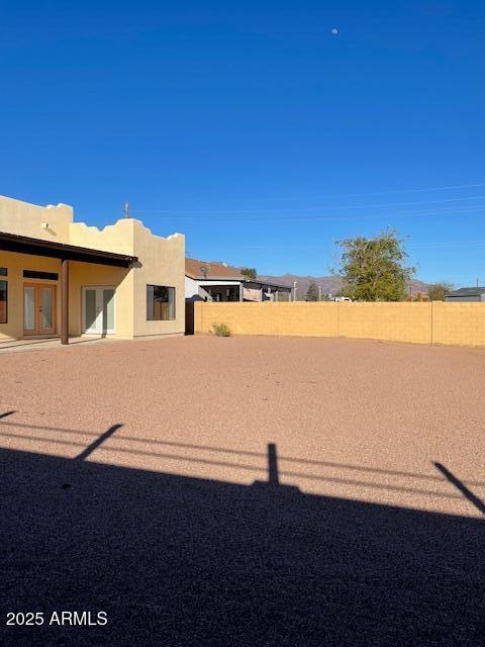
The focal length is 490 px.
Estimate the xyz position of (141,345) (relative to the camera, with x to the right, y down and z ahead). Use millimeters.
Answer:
(-3934, 850, 19156)

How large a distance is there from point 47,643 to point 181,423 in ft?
14.2

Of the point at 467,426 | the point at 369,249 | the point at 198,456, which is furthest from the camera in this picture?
the point at 369,249

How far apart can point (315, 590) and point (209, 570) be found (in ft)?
2.13

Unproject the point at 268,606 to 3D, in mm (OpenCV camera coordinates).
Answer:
(139, 1526, 2645)

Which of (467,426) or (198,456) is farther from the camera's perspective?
(467,426)

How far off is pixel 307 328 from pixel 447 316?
7051 mm

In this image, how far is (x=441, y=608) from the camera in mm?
2666

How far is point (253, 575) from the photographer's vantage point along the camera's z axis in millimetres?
2951

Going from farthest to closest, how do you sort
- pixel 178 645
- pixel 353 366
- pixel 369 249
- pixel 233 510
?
pixel 369 249
pixel 353 366
pixel 233 510
pixel 178 645

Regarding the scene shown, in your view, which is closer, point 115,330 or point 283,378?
point 283,378

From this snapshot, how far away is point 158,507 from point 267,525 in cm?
91

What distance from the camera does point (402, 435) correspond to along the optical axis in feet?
20.7

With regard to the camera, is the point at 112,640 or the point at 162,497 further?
the point at 162,497

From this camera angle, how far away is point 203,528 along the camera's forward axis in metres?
3.58

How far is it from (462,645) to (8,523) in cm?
305

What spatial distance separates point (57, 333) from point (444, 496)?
778 inches

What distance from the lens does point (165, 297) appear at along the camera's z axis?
23.6m

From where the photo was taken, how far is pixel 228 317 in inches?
1104

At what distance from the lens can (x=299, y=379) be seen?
11062 mm

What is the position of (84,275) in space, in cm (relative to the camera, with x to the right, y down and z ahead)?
(-702, -213, 2172)

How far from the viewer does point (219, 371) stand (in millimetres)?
12188

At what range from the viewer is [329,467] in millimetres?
5016
